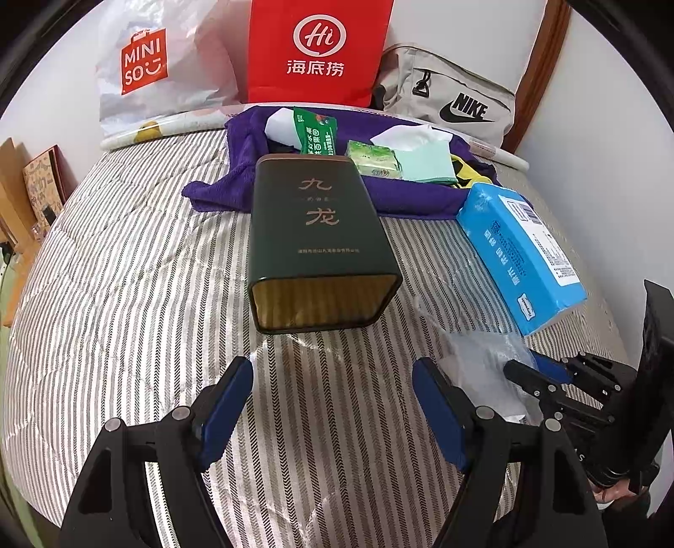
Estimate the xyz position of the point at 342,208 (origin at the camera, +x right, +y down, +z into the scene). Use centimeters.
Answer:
(0.6, -5.0, 14.7)

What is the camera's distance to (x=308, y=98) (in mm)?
361

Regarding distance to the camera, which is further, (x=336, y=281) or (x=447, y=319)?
(x=447, y=319)

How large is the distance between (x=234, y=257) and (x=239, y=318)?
0.181 feet

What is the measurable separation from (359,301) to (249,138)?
220 mm

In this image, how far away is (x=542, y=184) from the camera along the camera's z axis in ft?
1.652

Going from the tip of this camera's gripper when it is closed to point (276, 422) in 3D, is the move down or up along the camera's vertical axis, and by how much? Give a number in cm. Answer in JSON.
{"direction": "down", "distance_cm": 4.1}

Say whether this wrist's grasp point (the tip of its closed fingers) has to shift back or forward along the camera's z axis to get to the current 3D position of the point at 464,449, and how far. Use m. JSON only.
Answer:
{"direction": "back", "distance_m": 0.070}

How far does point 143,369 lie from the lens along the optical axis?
0.440 feet

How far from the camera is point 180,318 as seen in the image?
15.9cm

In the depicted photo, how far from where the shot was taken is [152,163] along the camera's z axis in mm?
254

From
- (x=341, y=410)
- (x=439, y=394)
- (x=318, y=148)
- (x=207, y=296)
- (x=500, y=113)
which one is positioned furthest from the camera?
(x=500, y=113)

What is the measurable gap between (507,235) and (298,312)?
20.0cm

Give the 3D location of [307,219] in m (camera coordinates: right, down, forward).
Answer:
(-0.014, -0.040, 0.137)

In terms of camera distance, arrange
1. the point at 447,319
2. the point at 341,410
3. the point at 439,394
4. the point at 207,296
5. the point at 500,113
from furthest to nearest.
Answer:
the point at 500,113
the point at 447,319
the point at 207,296
the point at 341,410
the point at 439,394

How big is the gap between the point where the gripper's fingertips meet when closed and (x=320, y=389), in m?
0.033

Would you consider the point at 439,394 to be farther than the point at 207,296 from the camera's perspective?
No

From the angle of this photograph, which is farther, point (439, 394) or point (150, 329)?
point (150, 329)

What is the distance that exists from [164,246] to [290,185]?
0.423 feet

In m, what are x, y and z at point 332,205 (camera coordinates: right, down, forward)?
(0.000, -0.051, 0.147)

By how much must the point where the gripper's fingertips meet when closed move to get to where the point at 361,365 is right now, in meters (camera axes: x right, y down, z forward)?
(0.019, 0.012, 0.033)

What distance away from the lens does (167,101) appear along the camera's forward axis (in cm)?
24.9

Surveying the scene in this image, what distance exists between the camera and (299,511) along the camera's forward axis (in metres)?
0.108

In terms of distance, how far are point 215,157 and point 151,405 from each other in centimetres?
28.8

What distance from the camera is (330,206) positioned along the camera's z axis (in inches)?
5.75

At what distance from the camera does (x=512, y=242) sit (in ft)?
0.629

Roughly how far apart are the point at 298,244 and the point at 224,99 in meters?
0.379
